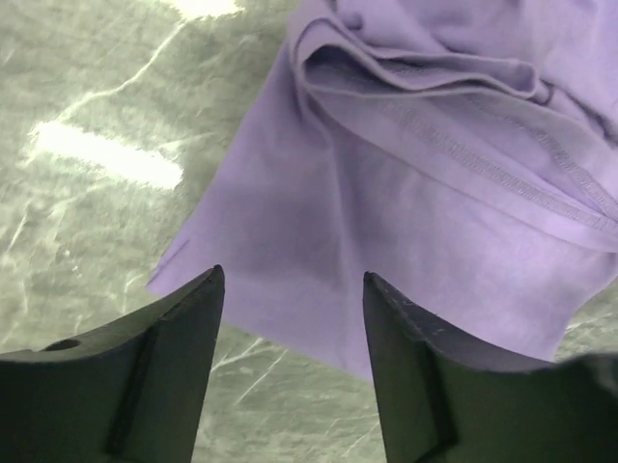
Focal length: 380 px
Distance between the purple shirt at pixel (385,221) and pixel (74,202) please 150mm.
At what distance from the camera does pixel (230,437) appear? 258mm.
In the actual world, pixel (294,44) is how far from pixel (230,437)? 246mm.
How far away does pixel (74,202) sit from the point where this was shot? 172mm.
